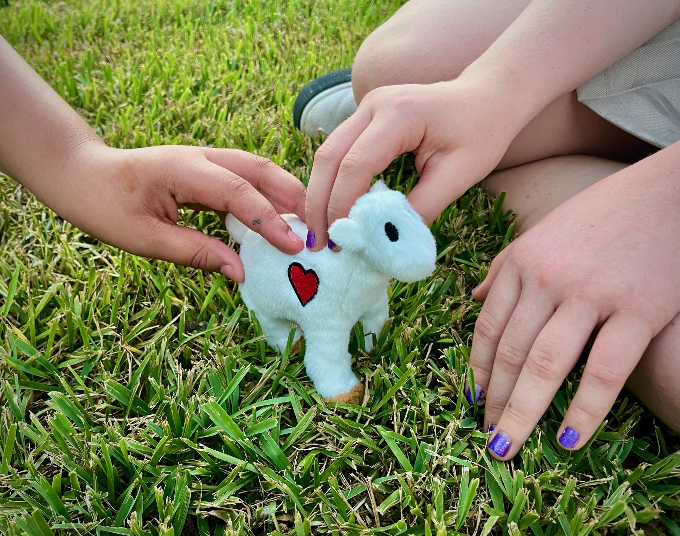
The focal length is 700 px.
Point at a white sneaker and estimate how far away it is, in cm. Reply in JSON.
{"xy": [324, 102], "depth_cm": 65.9}
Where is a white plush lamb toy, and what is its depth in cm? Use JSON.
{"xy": [335, 282], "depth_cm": 41.1}
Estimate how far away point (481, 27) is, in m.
0.59
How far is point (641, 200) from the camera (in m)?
0.42
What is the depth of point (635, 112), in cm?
52.1
